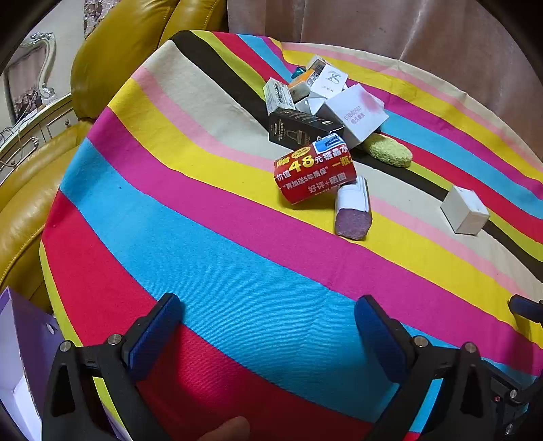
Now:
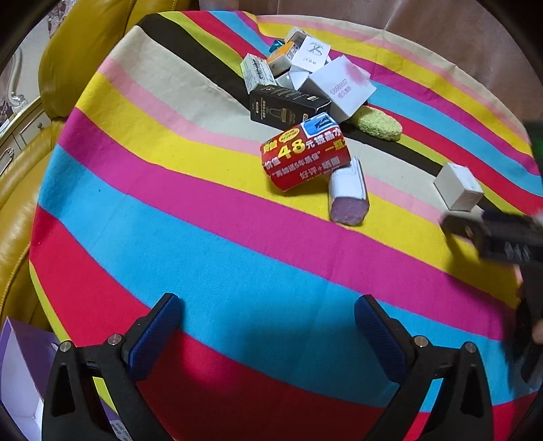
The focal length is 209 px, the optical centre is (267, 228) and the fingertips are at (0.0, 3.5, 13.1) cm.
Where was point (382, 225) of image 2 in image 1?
[386, 242]
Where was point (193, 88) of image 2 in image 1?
[218, 105]
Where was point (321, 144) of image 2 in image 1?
[329, 159]
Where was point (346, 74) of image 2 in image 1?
[360, 102]
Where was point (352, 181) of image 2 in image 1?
[357, 196]
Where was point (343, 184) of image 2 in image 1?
[348, 198]
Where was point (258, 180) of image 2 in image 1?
[269, 193]
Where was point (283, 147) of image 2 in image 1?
[294, 161]
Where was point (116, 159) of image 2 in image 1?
[140, 161]
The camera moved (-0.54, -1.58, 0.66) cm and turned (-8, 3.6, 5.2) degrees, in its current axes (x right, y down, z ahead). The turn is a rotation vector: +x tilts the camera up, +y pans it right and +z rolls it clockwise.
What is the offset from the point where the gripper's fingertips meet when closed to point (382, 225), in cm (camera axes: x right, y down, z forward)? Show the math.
In image 1: (386, 242)
Lens distortion: significant, but it mostly cancels in the depth
Corrected for the turn = (386, 242) rotated by (8, -3.6, -5.2) degrees = (369, 203)
Parallax in y = 203 - 225 = -22 px
Pixels from centre = 203 - 228 = -25 px
Depth = (focal length * move down - pixels from centre * move ahead) / parallax = (209 * (-1.58) - (-25) * 0.66) / (-22) = (-330.22 - (-16.5)) / (-22) = -313.72 / (-22) = 14.3 cm
Right of the camera: about 8.8 cm
Down from the camera: about -0.3 cm
From the fingertips = (right, down, depth) - fingertips = (8.8, -0.3, 14.3) - (0.0, 3.5, 13.1) = (8.8, -3.8, 1.2) cm
Would the fingertips close on that exact spot? no
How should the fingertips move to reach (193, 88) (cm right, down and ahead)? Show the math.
In image 1: (218, 105)
Lens distortion: too large to triangulate
Depth: about 21.1 cm
Right of the camera: about -9.5 cm
Down from the camera: about -18.1 cm
From the fingertips = (right, down, depth) - fingertips = (-9.5, -18.1, 21.1) - (0.0, 3.5, 13.1) = (-9.5, -21.6, 8.0) cm
Would the fingertips close on that exact spot? no
